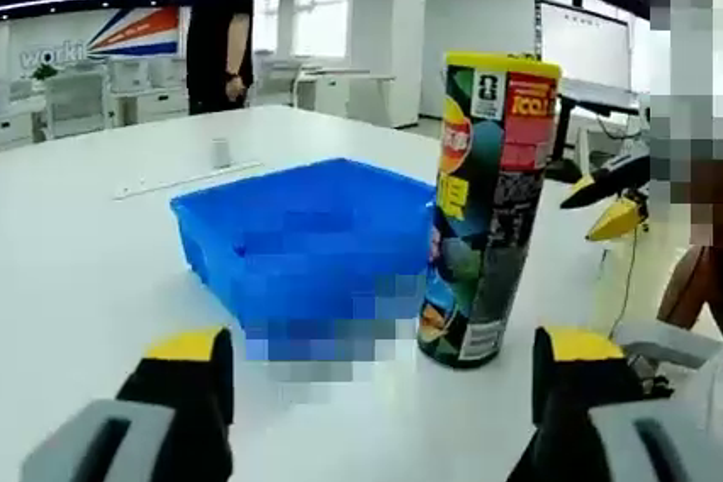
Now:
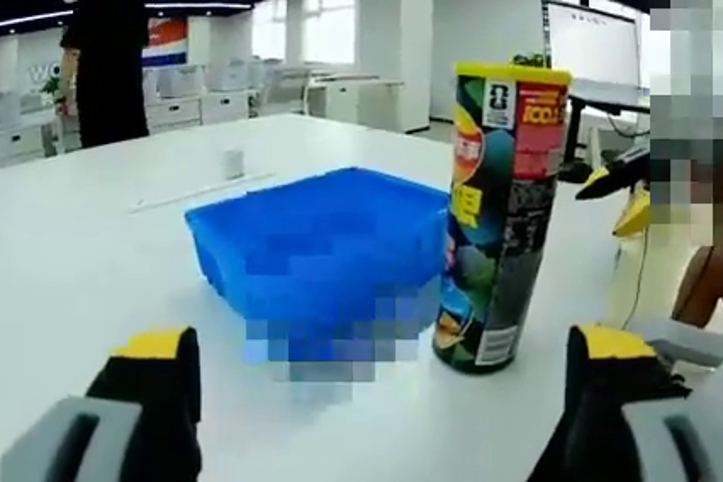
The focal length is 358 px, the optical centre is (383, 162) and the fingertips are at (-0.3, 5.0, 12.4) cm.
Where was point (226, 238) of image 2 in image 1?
[212, 227]
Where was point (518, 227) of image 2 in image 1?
[504, 219]
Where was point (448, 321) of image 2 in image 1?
[433, 314]
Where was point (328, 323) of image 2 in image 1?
[310, 317]
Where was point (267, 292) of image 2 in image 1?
[252, 283]
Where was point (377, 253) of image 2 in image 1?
[363, 246]
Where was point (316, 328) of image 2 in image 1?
[298, 322]
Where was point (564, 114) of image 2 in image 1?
[553, 109]
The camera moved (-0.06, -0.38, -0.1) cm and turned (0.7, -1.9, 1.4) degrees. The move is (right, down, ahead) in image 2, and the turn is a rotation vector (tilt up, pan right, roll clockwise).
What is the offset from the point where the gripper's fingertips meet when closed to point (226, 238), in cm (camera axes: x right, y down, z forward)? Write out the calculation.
Same point in image 1: (212, 227)
Lens distortion: too large to triangulate
Depth ~ 32.2 cm
Right of the camera ~ -15.4 cm
Down from the camera ~ 7.5 cm
Offset = (right, down, depth) - fingertips = (-15.4, 7.5, 32.2) - (-0.3, 5.0, 12.4) = (-15.1, 2.5, 19.8) cm
Is that point where the fingertips would close? no
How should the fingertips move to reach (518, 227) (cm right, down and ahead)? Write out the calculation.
Same point in image 1: (504, 219)
Lens distortion: small
With the camera's turn undone = (504, 219) rotated by (-0.7, 1.9, -1.4) degrees = (519, 221)
Disparity in y = 221 - 227 = -6 px, too small to triangulate
Depth ~ 19.2 cm
Right of the camera ~ 7.7 cm
Down from the camera ~ 3.7 cm
Offset = (right, down, depth) - fingertips = (7.7, 3.7, 19.2) - (-0.3, 5.0, 12.4) = (8.0, -1.3, 6.8) cm
Is that point where the fingertips would close? no
